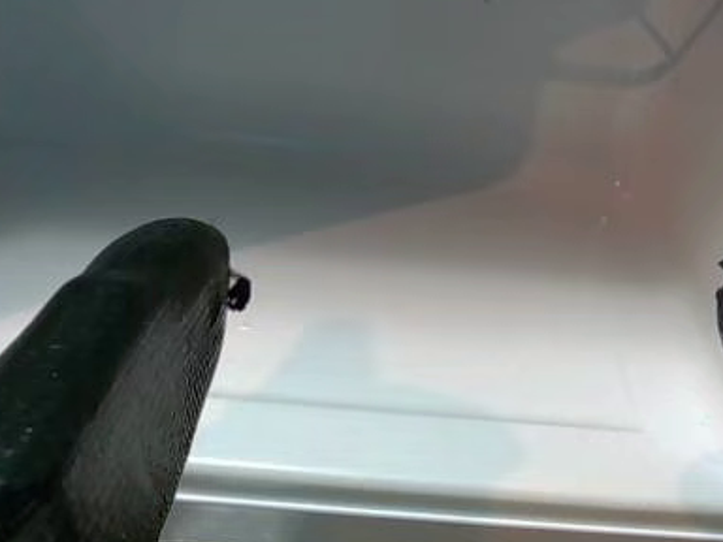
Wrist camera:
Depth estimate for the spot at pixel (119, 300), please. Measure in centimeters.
8 cm
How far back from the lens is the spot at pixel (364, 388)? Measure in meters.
0.26 m
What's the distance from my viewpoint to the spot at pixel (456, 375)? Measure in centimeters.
26 cm
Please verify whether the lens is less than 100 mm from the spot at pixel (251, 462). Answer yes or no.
no
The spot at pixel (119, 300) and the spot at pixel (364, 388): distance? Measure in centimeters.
19 cm
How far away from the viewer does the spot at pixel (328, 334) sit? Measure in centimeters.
28 cm
